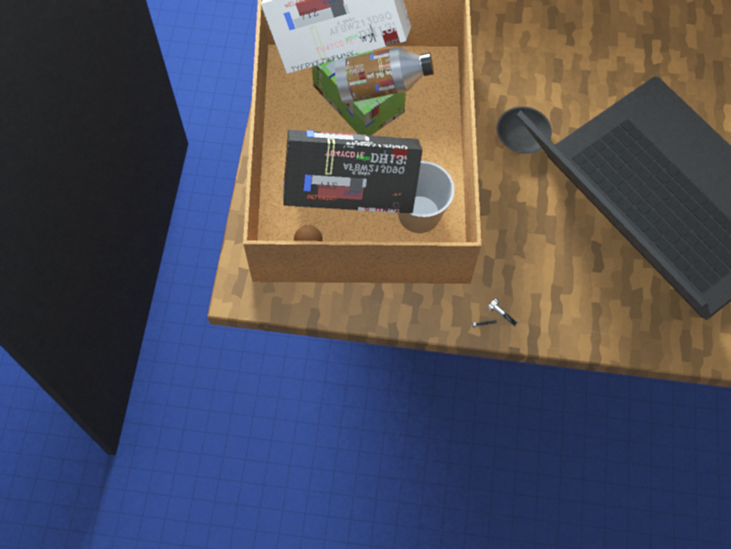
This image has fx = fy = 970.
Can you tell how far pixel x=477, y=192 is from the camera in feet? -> ~4.1 feet.
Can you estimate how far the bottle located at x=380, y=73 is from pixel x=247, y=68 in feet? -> ~4.5 feet.
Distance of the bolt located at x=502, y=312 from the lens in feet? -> ~4.3 feet.
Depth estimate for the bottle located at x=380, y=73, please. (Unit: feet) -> ~4.3 feet.
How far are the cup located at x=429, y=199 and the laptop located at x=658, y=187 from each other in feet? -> ~1.1 feet.
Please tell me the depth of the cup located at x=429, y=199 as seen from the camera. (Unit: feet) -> ~4.5 feet.
